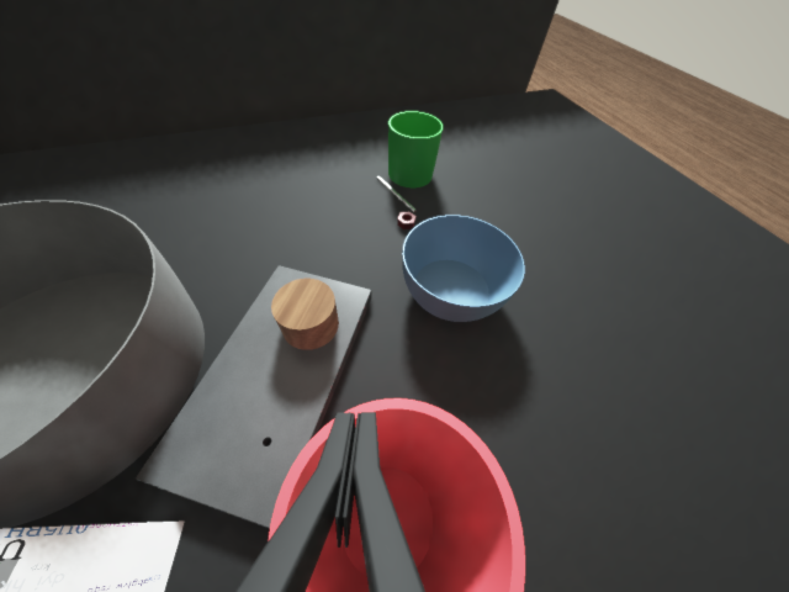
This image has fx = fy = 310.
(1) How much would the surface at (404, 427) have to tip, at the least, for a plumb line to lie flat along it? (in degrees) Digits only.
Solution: 4
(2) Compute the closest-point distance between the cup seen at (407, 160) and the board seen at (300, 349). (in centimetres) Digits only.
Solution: 19
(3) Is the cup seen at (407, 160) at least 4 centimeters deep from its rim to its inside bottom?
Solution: yes
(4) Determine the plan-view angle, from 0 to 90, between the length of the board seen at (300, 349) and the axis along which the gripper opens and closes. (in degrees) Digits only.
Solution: 73
